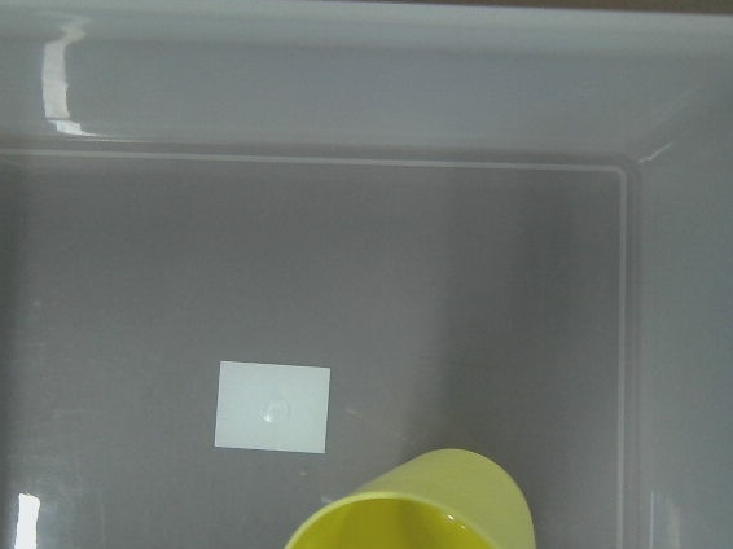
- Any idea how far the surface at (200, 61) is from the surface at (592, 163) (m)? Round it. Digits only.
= 0.16
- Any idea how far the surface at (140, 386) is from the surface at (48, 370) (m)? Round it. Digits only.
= 0.04
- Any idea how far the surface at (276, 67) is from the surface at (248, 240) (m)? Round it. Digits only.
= 0.09
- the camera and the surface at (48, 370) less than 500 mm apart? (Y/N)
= Y
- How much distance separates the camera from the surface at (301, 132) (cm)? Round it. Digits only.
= 24
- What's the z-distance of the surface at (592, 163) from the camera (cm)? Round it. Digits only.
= 25
